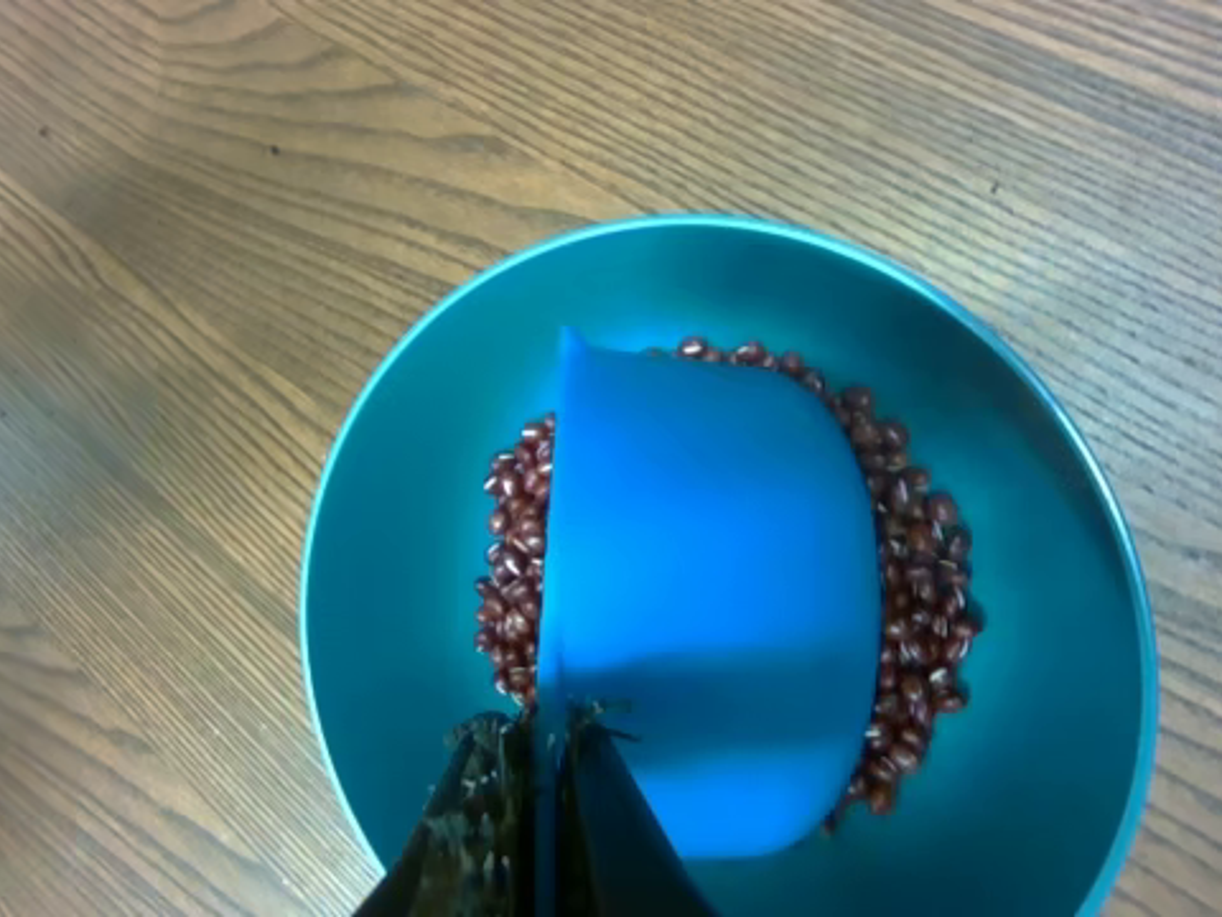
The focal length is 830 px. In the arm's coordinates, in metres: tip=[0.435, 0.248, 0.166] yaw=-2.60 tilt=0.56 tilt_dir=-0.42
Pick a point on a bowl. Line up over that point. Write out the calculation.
Bowl: pixel (1004, 839)
Spot straight below the gripper: (747, 578)
Error right in the image ≈ 0.059 m
Error up in the image ≈ -0.037 m
Image right, in the arm's axes = (cos(yaw), sin(yaw)) = (cos(-2.60), sin(-2.60)) = (-0.857, -0.516)
Image up, in the arm's axes = (-sin(yaw), cos(yaw)) = (0.516, -0.857)
Move = error right × image right + error up × image up = 0.059 × (-0.857, -0.516) + (-0.037) × (0.516, -0.857) = (-0.070, 0.001) m
Target = tip + move = (0.435, 0.248) + (-0.070, 0.001) = (0.365, 0.249) m
Length of the move = √((-0.070)² + 0.001²) = 0.070 m
Lined up before the move (within 0.02 m)? 0.070 ≥ 0.02, so no
